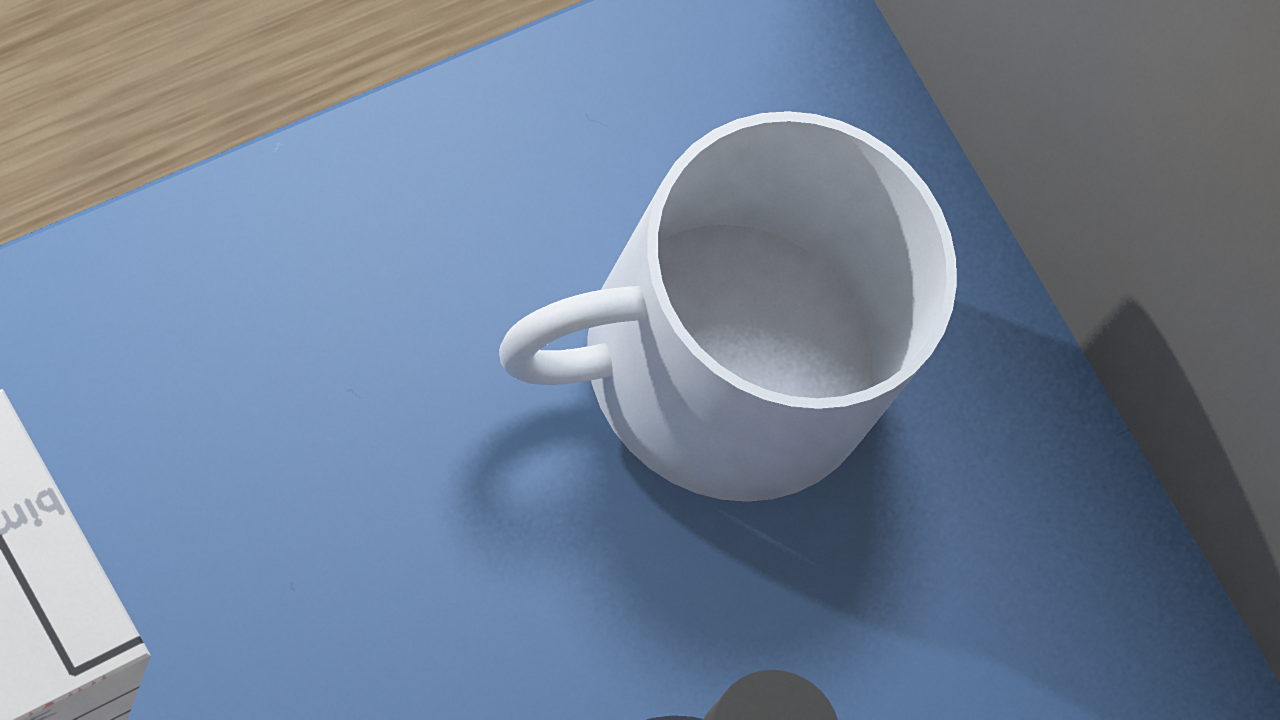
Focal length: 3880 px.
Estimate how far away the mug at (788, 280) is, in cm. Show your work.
Physical size ≈ 11.9 cm
Edges: (626, 446), (905, 162)
Size in the image = √((905 − 626)² + (446 − 162)²) = 398 px
Distance = focal length × physical size / size in the image = 3880 × 11.9 / 398 = 116.0 cm
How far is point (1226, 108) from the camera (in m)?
1.060
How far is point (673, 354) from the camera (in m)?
1.083
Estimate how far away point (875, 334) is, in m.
1.166
